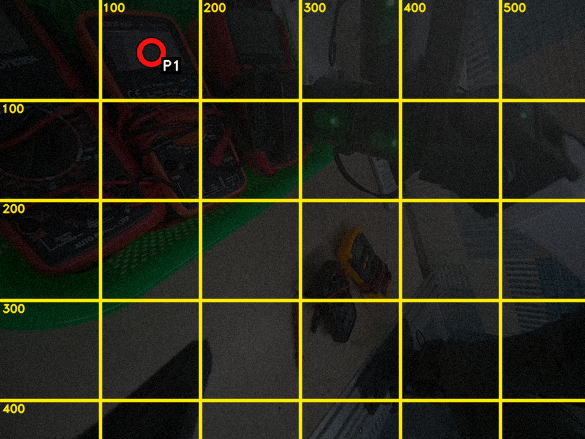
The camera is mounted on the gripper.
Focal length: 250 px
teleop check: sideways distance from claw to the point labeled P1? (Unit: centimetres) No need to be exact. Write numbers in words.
fifteen centimetres left

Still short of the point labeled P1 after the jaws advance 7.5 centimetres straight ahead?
yes

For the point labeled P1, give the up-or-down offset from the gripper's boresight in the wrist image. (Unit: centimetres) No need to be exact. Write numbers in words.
eleven centimetres up

